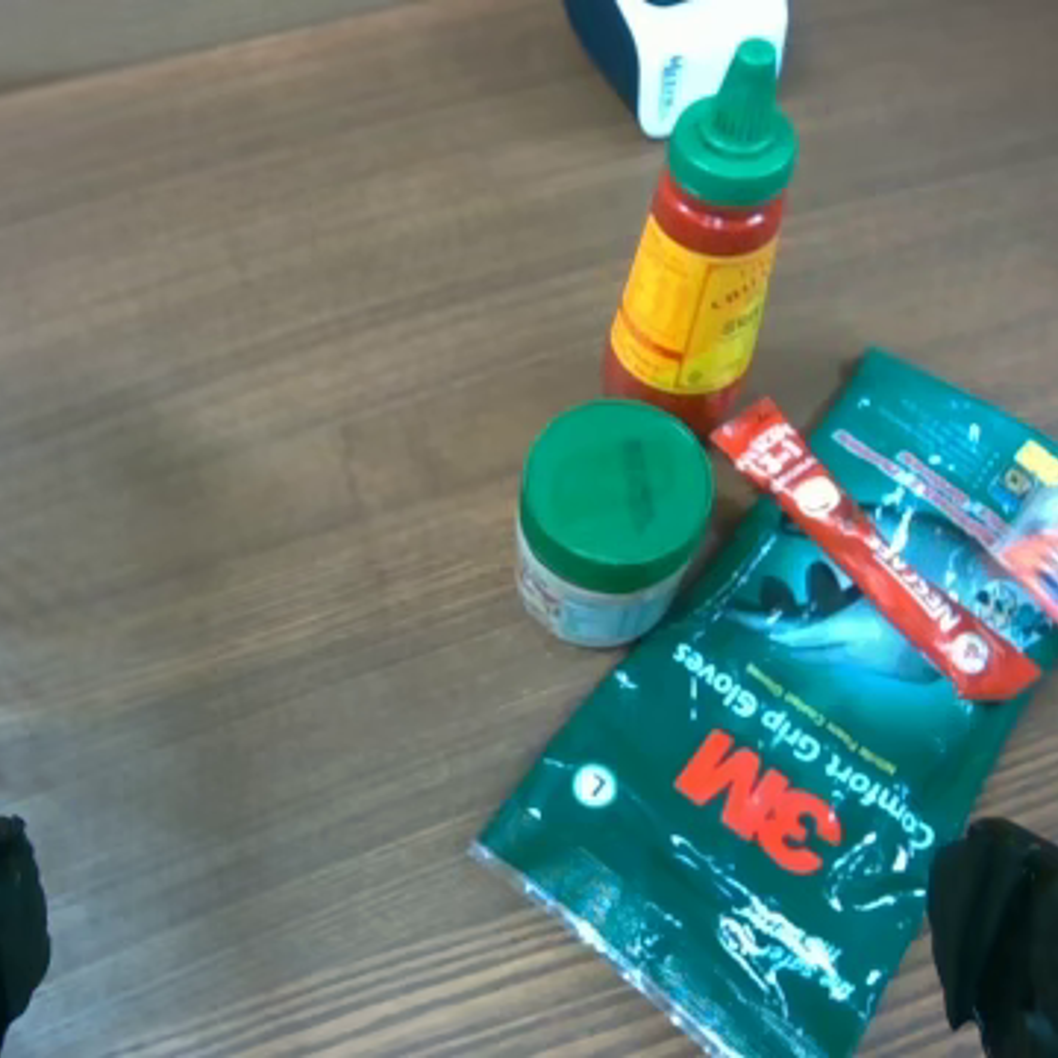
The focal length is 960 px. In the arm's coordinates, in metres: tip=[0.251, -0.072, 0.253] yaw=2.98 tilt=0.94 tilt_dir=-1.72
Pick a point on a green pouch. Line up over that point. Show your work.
Green pouch: pixel (739, 806)
Spot straight below the gripper: (504, 981)
Error right in the image ≈ 0.085 m
Error up in the image ≈ 0.057 m
Image right, in the arm's axes = (cos(yaw), sin(yaw)) = (cos(2.98), sin(2.98)) = (-0.987, 0.161)
Image up, in the arm's axes = (-sin(yaw), cos(yaw)) = (-0.161, -0.987)
Move = error right × image right + error up × image up = 0.085 × (-0.987, 0.161) + 0.057 × (-0.161, -0.987) = (-0.093, -0.043) m
Goal = tip + move = (0.251, -0.072) + (-0.093, -0.043) = (0.158, -0.115) m
Distance to move = √((-0.093)² + (-0.043)²) = 0.102 m
Lined up before the move (within 0.02 m)? 0.102 ≥ 0.02, so no
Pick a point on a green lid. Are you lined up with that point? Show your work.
Green lid: pixel (612, 486)
Spot straight below the gripper: (504, 981)
Error right in the image ≈ 0.037 m
Error up in the image ≈ 0.151 m
Image right, in the arm's axes = (cos(yaw), sin(yaw)) = (cos(2.98), sin(2.98)) = (-0.987, 0.161)
Image up, in the arm's axes = (-sin(yaw), cos(yaw)) = (-0.161, -0.987)
Move = error right × image right + error up × image up = 0.037 × (-0.987, 0.161) + 0.151 × (-0.161, -0.987) = (-0.061, -0.143) m
Goal = tip + move = (0.251, -0.072) + (-0.061, -0.143) = (0.190, -0.215) m
Distance to move = √((-0.061)² + (-0.143)²) = 0.155 m
Lined up (within 0.02 m)? 0.155 ≥ 0.02, so no
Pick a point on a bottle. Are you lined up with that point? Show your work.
Bottle: pixel (680, 351)
Spot straight below the gripper: (504, 981)
Error right in the image ≈ 0.067 m
Error up in the image ≈ 0.219 m
Image right, in the arm's axes = (cos(yaw), sin(yaw)) = (cos(2.98), sin(2.98)) = (-0.987, 0.161)
Image up, in the arm's axes = (-sin(yaw), cos(yaw)) = (-0.161, -0.987)
Move = error right × image right + error up × image up = 0.067 × (-0.987, 0.161) + 0.219 × (-0.161, -0.987) = (-0.101, -0.205) m
Goal = tip + move = (0.251, -0.072) + (-0.101, -0.205) = (0.150, -0.277) m
Distance to move = √((-0.101)² + (-0.205)²) = 0.229 m
Lined up (within 0.02 m)? 0.229 ≥ 0.02, so no
